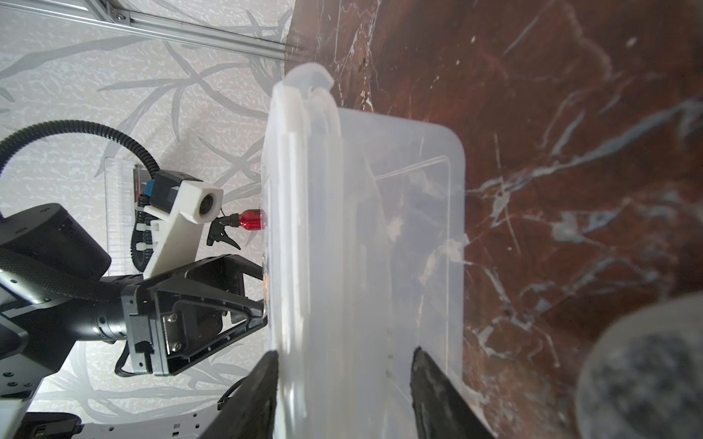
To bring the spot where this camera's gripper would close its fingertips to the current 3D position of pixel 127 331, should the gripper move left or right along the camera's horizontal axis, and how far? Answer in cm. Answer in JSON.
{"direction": "left", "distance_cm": 16.2}

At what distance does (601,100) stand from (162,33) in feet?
2.728

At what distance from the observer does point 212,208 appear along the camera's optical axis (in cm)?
23.0

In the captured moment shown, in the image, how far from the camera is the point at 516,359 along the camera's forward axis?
0.091 meters

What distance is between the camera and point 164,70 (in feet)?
2.036

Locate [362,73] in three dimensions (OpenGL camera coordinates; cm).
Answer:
(1.6, 11.5, -20.7)

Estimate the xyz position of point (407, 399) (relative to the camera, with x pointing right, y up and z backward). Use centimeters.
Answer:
(3.8, -9.8, -14.5)

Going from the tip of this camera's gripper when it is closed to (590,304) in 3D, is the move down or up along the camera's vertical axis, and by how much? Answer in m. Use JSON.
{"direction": "up", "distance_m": 0.028}

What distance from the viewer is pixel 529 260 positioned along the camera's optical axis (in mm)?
86

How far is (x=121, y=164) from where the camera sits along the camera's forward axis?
528 mm

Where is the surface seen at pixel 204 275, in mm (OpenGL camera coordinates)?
(-129, -47, -231)

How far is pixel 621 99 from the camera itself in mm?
64

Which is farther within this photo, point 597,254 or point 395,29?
point 395,29

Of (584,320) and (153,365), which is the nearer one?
(584,320)

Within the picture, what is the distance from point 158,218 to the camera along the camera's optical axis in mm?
215

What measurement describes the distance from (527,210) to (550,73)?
0.041 metres

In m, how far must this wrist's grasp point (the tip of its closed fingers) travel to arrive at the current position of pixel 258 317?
0.116

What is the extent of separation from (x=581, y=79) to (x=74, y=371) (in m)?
0.997

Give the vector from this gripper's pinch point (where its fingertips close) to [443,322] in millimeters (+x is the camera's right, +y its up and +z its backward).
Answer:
(50, 3, -30)

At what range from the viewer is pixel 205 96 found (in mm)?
657

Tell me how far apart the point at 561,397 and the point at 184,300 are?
212 millimetres

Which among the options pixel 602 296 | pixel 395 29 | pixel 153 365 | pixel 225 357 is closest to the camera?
pixel 602 296

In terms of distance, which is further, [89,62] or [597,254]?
[89,62]

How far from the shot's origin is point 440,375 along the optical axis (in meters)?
0.078

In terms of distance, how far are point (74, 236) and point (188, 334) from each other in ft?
0.399

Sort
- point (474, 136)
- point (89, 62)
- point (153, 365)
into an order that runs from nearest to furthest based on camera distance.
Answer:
point (474, 136)
point (153, 365)
point (89, 62)

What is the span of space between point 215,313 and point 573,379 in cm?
23.6
